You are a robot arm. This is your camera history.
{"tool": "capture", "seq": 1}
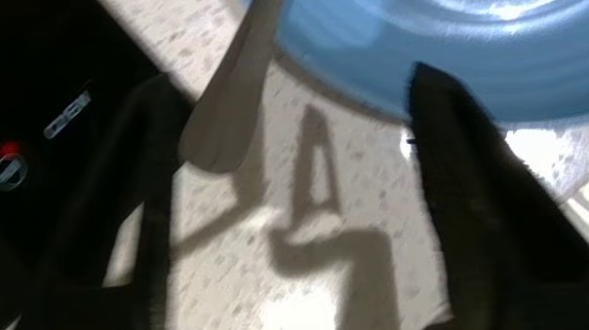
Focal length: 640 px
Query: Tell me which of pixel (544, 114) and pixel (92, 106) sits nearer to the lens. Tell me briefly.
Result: Looks like pixel (544, 114).
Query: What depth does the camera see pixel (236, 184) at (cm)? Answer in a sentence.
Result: Its depth is about 23.6 centimetres.
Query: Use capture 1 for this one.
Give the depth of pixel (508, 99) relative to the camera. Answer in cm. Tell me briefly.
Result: Roughly 20.6 centimetres from the viewpoint.
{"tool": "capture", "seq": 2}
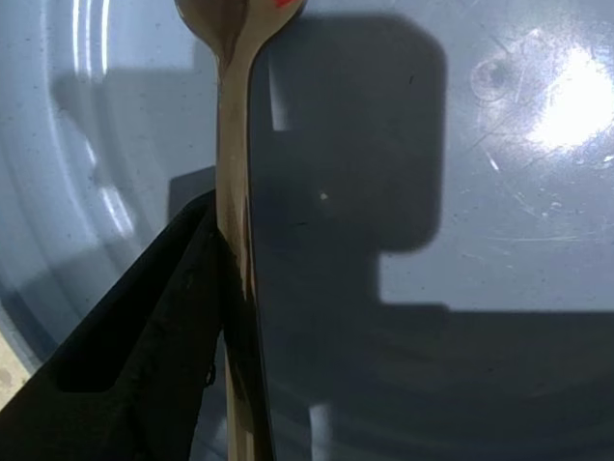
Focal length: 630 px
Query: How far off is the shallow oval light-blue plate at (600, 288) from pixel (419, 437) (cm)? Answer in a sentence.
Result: It comes to 5.1 centimetres.
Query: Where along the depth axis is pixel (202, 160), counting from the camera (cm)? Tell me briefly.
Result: 13.6 centimetres, roughly.
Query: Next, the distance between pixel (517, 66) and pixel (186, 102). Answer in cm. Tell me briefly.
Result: Around 6.7 centimetres.
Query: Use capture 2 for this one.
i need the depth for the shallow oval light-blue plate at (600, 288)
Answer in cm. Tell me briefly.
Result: Around 12.3 centimetres.
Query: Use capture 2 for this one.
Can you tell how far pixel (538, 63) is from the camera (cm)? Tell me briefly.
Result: Depth: 11.9 centimetres.
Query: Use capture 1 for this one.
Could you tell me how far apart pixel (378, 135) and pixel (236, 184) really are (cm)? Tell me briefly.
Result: 5.5 centimetres
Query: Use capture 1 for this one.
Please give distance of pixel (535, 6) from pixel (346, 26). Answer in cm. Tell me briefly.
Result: Close to 6.4 centimetres.
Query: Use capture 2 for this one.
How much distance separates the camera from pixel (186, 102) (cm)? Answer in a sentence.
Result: It's roughly 13.5 centimetres from the lens.
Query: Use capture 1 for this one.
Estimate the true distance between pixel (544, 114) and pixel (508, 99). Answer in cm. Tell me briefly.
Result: About 1.2 centimetres.
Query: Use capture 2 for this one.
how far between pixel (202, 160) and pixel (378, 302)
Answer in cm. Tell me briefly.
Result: Best guess: 4.7 centimetres.
